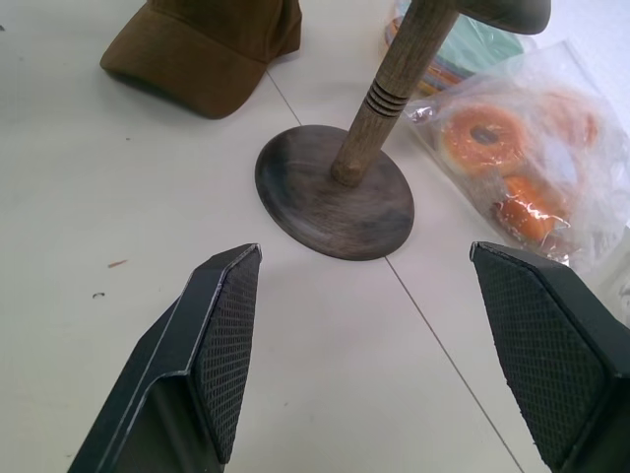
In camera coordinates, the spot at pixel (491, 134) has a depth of 16.0 inches.
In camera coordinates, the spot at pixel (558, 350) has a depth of 2.6 inches.
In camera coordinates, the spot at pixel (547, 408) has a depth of 2.7 inches.
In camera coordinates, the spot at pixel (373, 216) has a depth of 13.0 inches.
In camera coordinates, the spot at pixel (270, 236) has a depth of 11.4 inches.
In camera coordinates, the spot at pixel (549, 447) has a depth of 2.7 inches.
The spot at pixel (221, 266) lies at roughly 3.0 inches from the camera.
